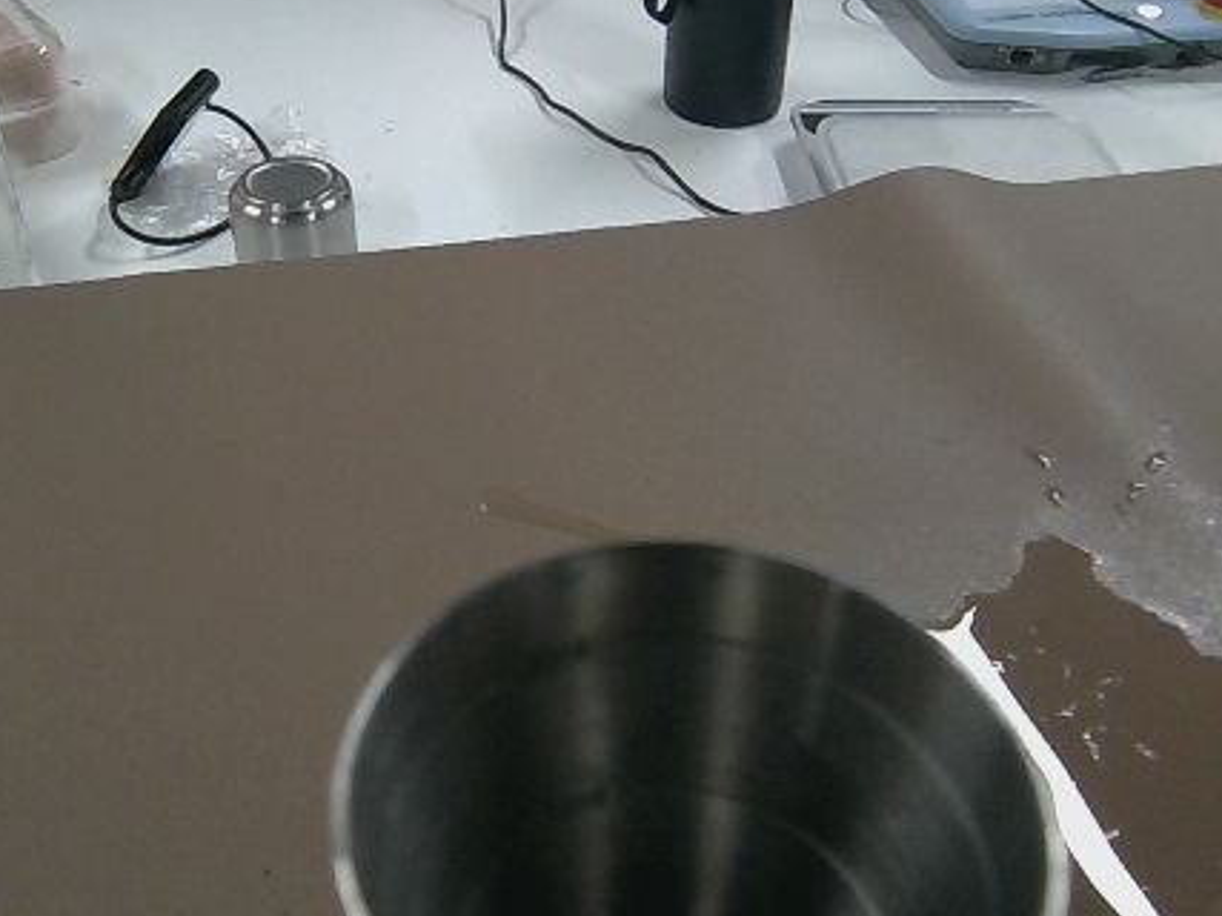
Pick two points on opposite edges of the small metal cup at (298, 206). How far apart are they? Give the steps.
Actual span ≈ 5.2 cm
Edges: (233, 213), (350, 202)
Apparent span = sqrt((350 - 233)^2 + (213 - 202)^2) = 118 px
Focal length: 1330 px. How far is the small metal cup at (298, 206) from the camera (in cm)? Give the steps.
Depth = focal length * actual span / apparent span = 1330 * 5.2 / 118 = 58.6 cm
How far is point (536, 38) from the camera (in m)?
0.870
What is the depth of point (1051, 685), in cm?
31.3
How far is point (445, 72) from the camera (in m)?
0.825
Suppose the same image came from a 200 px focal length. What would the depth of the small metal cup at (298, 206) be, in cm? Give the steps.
Depth = focal length * actual span / apparent span = 200 * 5.2 / 118 = 8.8 cm
